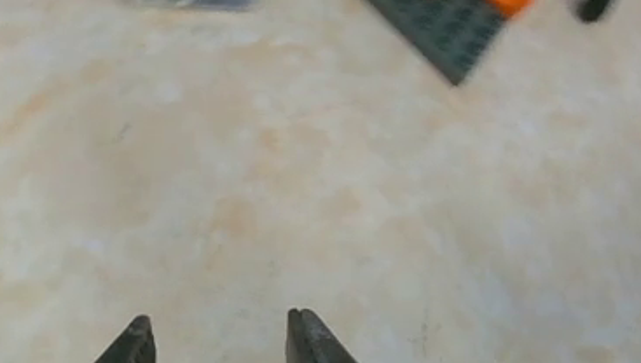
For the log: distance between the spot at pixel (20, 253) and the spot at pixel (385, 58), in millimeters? 231 mm.
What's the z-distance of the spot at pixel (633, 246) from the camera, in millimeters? 470 mm.
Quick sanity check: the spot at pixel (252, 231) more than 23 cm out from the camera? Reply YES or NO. YES.
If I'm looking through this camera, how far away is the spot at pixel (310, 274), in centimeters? 35.1 cm.
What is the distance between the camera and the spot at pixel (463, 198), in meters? 0.418 m.
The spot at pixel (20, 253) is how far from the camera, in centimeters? 28.8 cm.
